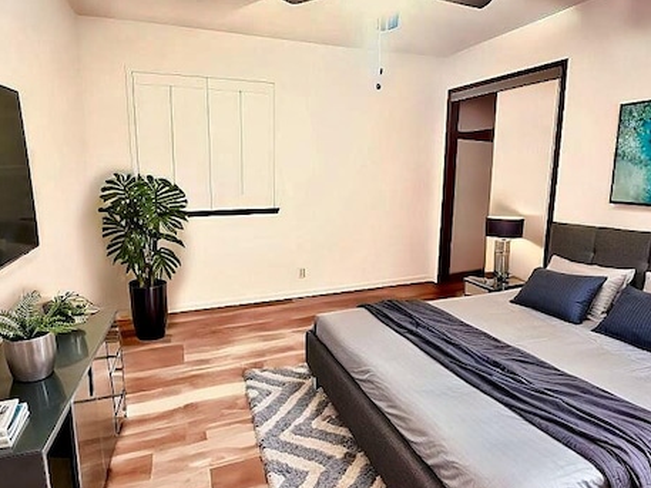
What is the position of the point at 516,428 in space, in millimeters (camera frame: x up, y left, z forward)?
(-667, -693, 1495)

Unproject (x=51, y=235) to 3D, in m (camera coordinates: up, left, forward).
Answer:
(0.06, 1.79, 2.43)

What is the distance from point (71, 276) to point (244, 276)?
1.59m

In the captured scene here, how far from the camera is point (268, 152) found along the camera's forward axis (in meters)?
3.81

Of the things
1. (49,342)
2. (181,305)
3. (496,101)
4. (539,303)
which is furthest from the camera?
(496,101)

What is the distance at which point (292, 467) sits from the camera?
1951 mm

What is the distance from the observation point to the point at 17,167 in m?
1.78

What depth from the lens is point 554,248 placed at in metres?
3.19

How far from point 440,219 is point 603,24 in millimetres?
2471

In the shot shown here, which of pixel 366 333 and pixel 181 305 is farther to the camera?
pixel 181 305

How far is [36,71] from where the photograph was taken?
2.13 meters

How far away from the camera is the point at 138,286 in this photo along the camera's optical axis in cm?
314

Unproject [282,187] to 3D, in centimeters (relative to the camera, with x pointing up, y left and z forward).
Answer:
(61, 46, 396)

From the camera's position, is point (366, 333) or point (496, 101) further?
point (496, 101)

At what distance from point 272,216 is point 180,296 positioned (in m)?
1.21

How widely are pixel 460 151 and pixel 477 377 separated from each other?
3542 mm

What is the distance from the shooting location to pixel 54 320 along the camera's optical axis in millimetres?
1579

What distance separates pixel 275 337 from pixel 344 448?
4.59ft

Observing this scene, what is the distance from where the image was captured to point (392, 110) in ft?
14.1

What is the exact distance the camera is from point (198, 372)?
279cm

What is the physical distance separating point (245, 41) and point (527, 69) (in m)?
2.60

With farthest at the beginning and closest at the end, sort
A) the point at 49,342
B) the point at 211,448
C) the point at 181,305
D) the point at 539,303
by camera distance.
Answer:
the point at 181,305 → the point at 539,303 → the point at 211,448 → the point at 49,342

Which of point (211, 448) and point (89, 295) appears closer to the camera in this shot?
point (211, 448)
